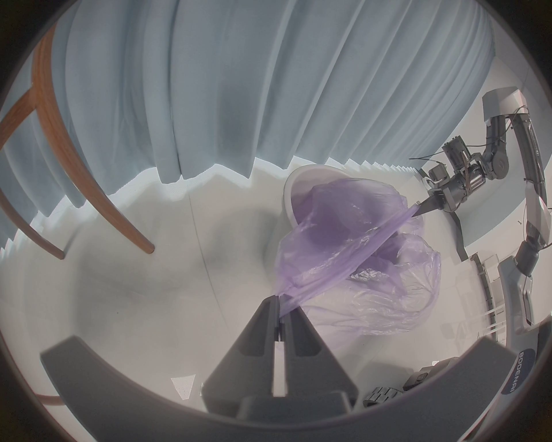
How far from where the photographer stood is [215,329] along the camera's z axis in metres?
0.263

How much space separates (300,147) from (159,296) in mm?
714

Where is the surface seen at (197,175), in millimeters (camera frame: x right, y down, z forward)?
(-252, -149, 432)

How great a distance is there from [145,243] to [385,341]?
720 mm

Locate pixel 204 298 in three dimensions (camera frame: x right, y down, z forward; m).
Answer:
(-0.159, 0.172, 0.291)

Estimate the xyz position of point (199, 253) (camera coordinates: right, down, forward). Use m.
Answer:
(-0.190, 0.079, 0.344)

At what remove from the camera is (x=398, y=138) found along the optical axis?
0.785m

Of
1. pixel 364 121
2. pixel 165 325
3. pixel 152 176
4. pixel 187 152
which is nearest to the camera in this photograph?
pixel 165 325

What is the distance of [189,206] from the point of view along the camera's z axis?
1.315 feet

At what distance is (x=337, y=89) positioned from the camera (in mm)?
401

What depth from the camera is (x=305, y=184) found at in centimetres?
26.2

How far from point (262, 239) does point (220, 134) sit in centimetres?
34.6

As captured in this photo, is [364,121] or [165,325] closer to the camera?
[165,325]

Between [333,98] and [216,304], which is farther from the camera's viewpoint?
[333,98]

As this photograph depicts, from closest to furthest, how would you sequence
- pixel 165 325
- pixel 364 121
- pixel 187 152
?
pixel 165 325, pixel 187 152, pixel 364 121

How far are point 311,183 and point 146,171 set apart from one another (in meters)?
0.549

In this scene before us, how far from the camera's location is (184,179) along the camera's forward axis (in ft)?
1.330

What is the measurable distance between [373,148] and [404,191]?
0.566m

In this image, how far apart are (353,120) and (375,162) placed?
2.203ft

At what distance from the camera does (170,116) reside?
0.799 ft

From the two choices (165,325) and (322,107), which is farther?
(322,107)

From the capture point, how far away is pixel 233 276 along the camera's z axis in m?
0.340

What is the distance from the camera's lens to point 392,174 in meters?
1.064
